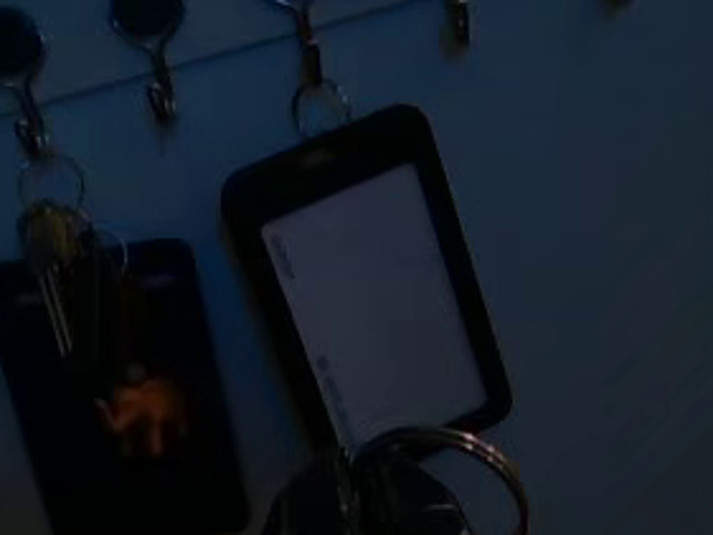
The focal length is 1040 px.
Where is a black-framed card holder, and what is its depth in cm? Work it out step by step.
Pixel: (366, 272)
Edges: (314, 137), (403, 426)
Span in the image = sqrt((403 - 314)**2 + (426 - 137)**2) = 302 px
True span ~ 8.0 cm
Depth = focal length * true span / span in the image = 1040 * 8.0 / 302 = 27.5 cm
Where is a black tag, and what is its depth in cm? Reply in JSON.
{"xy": [120, 399], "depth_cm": 27.4}
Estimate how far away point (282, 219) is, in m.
0.260
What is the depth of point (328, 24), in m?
0.249
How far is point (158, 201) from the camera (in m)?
0.265
